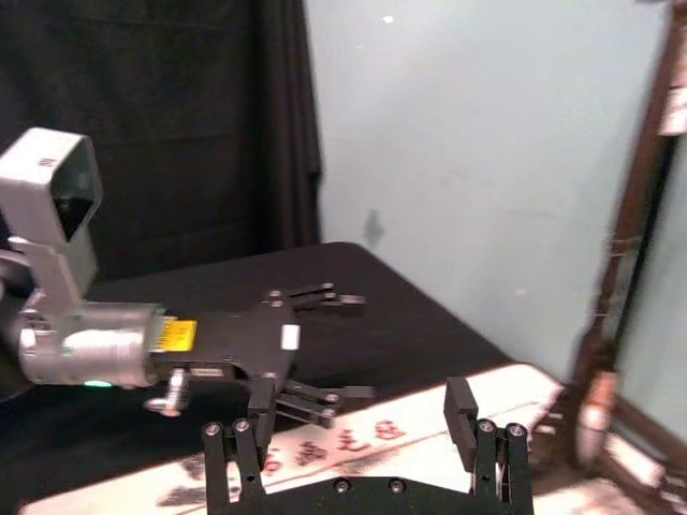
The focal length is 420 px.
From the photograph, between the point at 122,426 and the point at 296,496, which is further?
the point at 122,426

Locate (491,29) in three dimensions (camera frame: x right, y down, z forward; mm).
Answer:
(158, -241, 441)

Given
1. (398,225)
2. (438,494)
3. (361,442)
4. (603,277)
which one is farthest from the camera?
(398,225)

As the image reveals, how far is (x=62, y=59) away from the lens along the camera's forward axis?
0.714 m

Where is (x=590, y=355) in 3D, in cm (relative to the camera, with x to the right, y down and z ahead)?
(15.9, 6.2, 26.7)

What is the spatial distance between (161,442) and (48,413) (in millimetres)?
135

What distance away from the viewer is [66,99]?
0.736 meters

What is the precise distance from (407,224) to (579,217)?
0.972ft

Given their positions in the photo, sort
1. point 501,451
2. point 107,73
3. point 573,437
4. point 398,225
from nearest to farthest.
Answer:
point 501,451, point 573,437, point 398,225, point 107,73

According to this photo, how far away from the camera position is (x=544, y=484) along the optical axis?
314 mm

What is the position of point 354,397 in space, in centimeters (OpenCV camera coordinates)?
(0.9, 9.0, 27.2)

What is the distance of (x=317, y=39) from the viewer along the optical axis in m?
0.836

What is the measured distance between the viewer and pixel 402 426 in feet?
1.279

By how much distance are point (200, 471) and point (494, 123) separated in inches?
17.58

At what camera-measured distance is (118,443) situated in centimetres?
38.1

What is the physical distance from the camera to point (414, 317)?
0.565 metres

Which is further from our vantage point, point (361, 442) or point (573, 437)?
point (361, 442)

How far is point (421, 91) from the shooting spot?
0.564 metres

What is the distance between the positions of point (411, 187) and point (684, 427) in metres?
0.419

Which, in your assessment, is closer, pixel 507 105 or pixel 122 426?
pixel 122 426

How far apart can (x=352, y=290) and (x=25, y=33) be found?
0.670m

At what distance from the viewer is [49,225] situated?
194 mm

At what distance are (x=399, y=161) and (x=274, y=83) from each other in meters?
0.368
